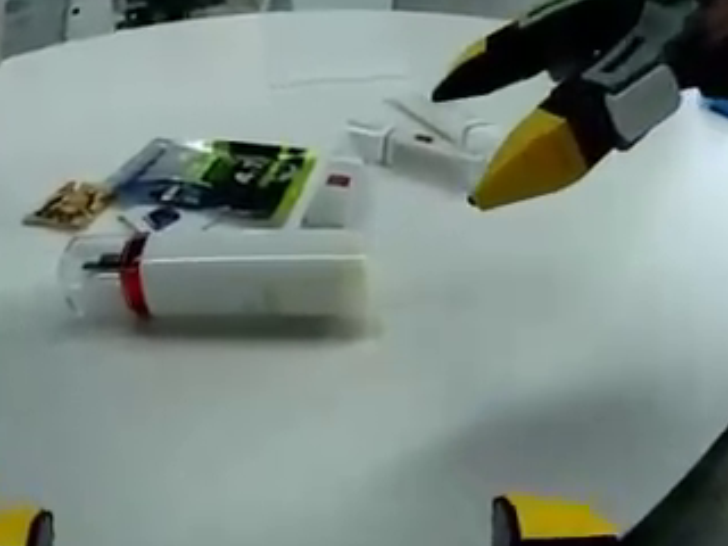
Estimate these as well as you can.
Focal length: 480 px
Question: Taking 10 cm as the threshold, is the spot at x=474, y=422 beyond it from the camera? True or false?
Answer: true

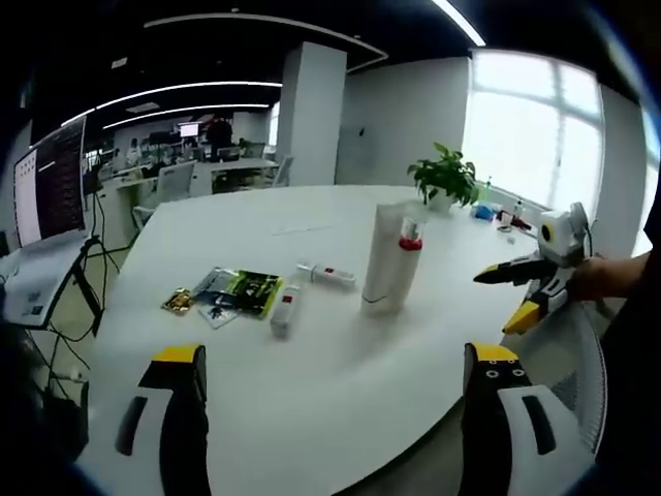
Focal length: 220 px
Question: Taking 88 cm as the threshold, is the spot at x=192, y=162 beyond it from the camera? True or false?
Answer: true

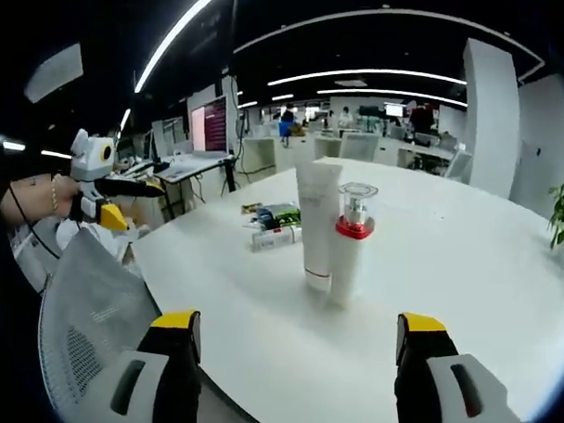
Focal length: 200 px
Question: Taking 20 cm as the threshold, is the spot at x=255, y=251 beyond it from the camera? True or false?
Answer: true

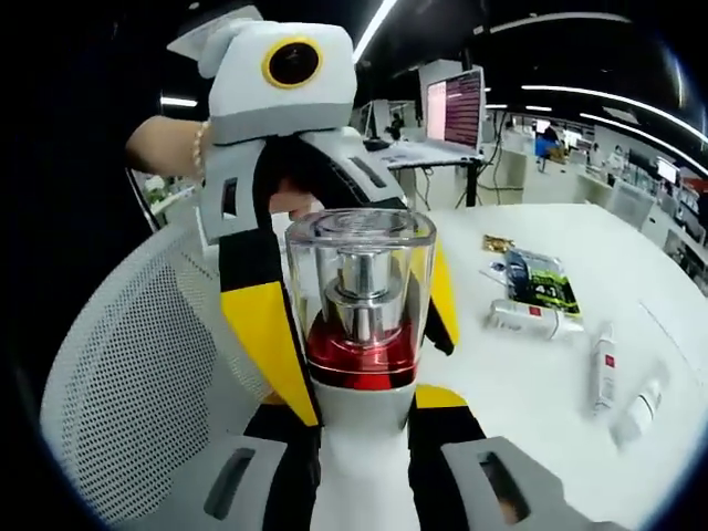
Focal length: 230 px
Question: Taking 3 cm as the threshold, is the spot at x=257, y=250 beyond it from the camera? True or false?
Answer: true

